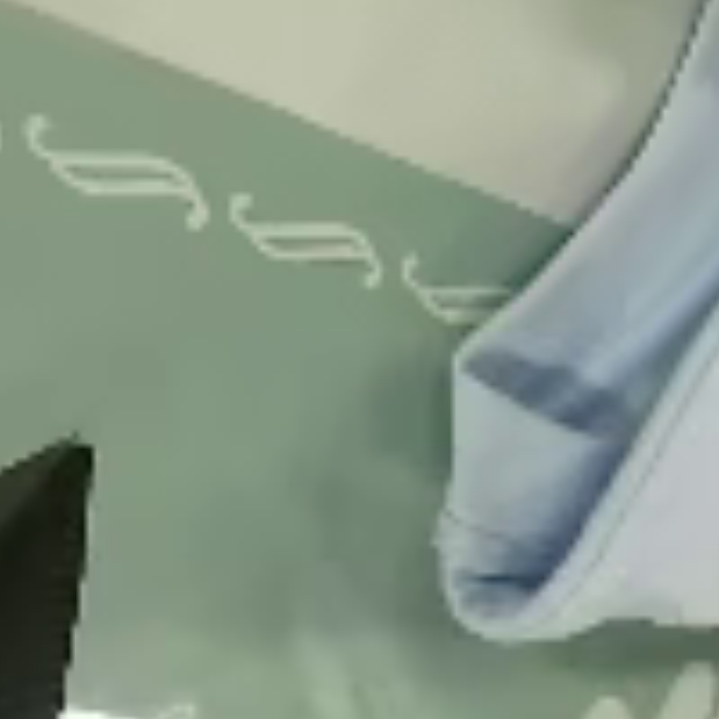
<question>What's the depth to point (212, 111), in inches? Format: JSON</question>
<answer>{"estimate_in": 10.6}</answer>
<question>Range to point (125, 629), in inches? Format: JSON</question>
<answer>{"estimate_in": 12.2}</answer>
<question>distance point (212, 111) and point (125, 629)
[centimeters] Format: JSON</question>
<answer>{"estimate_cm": 9.6}</answer>
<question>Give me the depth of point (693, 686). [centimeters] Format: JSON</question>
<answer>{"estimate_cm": 37.2}</answer>
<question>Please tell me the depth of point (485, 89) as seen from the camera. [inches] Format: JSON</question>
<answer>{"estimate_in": 11.3}</answer>
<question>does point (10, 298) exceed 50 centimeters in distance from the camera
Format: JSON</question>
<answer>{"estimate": false}</answer>
